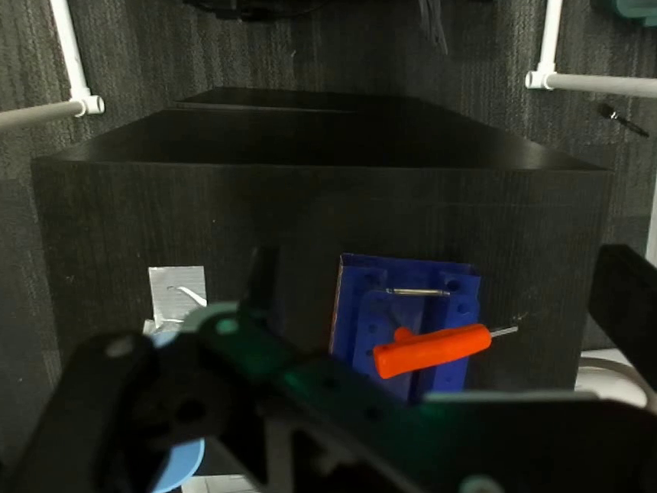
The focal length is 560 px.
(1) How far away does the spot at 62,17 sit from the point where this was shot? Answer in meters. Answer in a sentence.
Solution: Looking through the camera, the spot at 62,17 is about 1.36 m away.
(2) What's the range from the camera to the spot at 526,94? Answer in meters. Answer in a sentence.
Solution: The z-distance from the camera to the spot at 526,94 is 1.47 m.
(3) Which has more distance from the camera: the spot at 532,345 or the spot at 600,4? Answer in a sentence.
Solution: Between the spot at 600,4 and the spot at 532,345, the more distant from the lens is the spot at 600,4.
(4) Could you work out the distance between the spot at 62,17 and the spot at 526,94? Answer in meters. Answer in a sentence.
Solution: A string stretched from the spot at 62,17 to the spot at 526,94 would measure 1.17 m.
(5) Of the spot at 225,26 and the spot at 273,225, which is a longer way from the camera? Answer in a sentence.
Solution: Checking the spot at 225,26 against the spot at 273,225, the farther from the camera turns out to be the spot at 225,26.
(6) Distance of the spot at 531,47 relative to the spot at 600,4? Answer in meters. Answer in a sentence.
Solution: The direct distance between the spot at 600,4 and the spot at 531,47 works out to 0.19 m.
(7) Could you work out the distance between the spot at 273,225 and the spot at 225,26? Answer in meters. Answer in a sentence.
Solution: The actual distance between the spot at 273,225 and the spot at 225,26 is close to 1.02 m.
